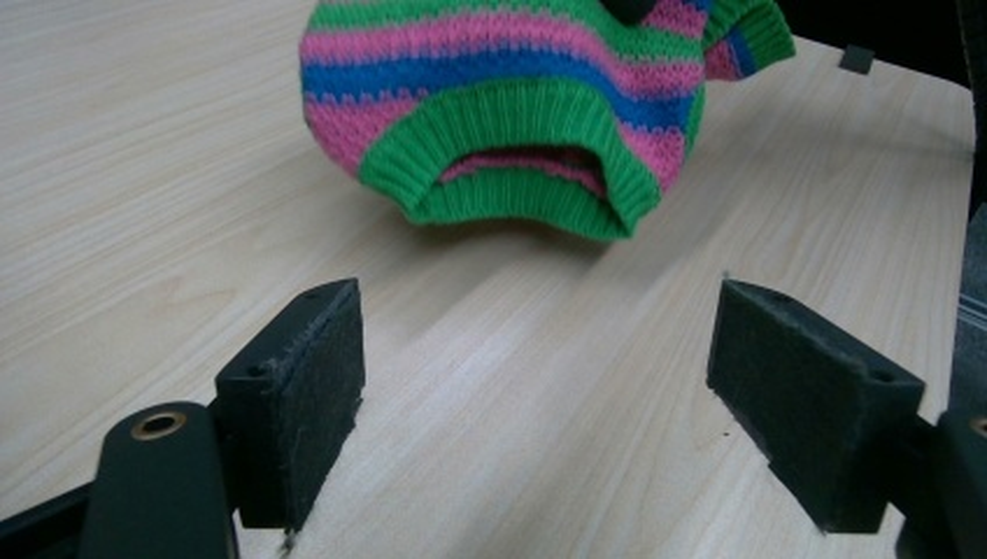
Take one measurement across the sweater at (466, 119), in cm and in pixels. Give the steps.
Real size ≈ 15.2 cm
Edge pixels: (306, 119), (699, 119)
Size in the image = 699 - 306 = 393 px
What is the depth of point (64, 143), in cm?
24.8
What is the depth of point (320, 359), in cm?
7.9
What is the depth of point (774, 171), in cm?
27.7
